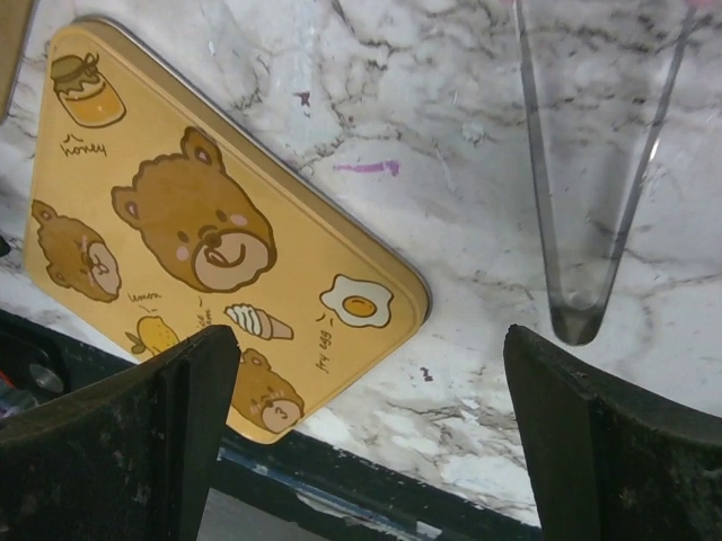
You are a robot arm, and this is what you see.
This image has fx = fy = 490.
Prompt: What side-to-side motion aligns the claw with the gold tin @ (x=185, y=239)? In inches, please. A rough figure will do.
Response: Left by 3 in.

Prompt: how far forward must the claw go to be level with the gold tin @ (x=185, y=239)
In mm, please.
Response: ~77 mm.

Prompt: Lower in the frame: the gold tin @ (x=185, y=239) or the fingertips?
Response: The fingertips.

